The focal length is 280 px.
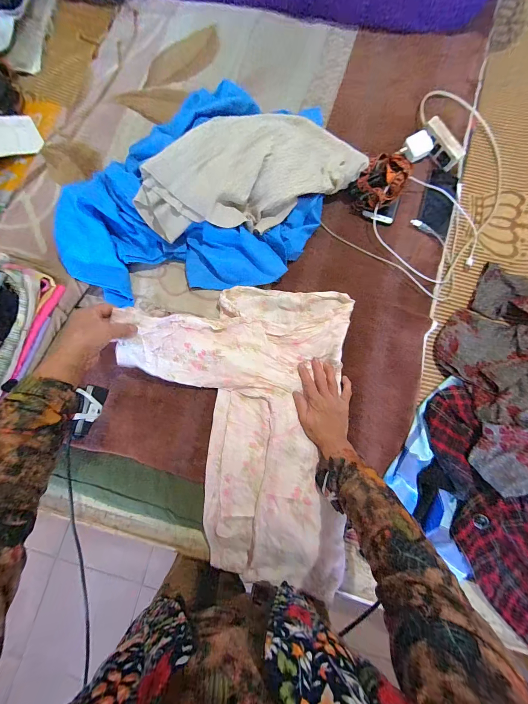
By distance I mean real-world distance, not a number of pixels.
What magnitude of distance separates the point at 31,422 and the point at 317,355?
1.538ft

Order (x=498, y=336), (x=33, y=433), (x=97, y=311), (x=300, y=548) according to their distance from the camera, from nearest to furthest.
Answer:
(x=33, y=433), (x=97, y=311), (x=300, y=548), (x=498, y=336)

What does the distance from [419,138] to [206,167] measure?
1.690 ft

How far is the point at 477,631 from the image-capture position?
0.824ft

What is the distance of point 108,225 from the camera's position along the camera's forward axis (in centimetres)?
58.3

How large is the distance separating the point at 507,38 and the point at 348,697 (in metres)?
1.449

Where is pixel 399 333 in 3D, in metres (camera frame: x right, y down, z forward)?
(0.286, -0.039, 0.594)

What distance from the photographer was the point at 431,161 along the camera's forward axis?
68.1 centimetres

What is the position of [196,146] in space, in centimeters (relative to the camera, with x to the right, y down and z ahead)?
(-12.9, -39.6, 54.0)

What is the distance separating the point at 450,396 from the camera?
0.590 m

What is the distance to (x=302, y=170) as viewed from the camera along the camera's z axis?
0.581 meters

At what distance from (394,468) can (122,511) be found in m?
0.557

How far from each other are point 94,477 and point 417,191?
0.949 meters

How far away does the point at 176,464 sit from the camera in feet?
1.774

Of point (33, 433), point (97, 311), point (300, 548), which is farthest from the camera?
point (300, 548)

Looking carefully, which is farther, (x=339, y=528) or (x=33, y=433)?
(x=339, y=528)

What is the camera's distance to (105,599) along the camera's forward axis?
1.185 metres

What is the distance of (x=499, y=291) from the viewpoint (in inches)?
25.88

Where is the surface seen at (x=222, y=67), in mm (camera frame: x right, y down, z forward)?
(-116, -803, 795)

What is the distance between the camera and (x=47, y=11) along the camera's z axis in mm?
838

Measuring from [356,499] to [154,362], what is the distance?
0.416m

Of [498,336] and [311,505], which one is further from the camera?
[498,336]
